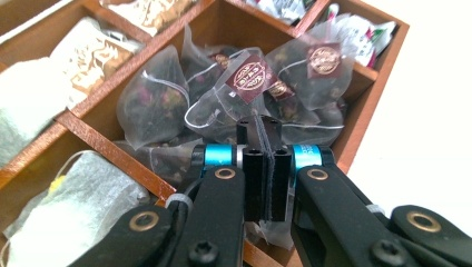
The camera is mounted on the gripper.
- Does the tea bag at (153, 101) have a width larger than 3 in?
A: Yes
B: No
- B
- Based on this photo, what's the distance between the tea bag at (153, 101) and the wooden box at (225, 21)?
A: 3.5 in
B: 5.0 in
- A
